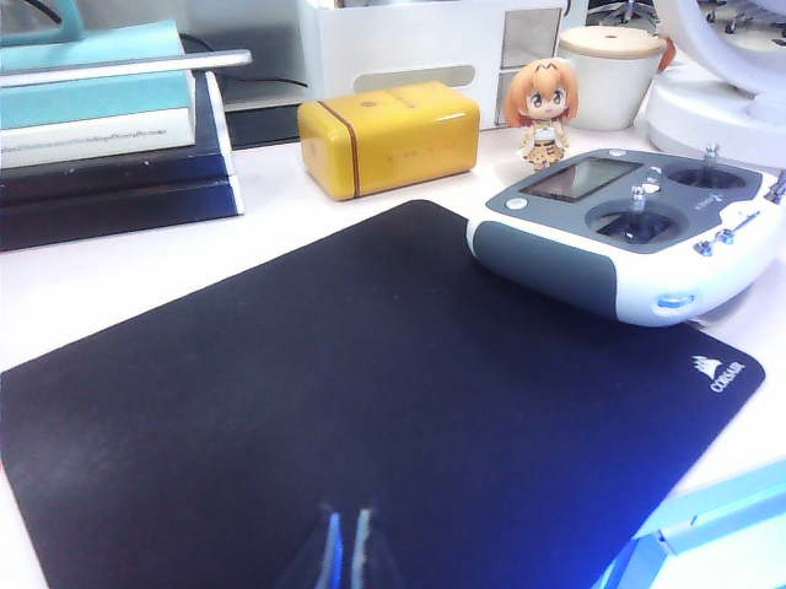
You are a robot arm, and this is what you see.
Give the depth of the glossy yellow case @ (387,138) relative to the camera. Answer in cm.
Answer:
44.0 centimetres
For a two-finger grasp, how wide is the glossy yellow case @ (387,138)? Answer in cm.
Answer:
8.8 centimetres
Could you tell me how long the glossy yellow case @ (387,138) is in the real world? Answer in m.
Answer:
0.155 metres
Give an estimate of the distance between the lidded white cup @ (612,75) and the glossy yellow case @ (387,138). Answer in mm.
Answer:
247 millimetres
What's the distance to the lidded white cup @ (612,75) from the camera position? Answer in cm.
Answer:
53.4 centimetres
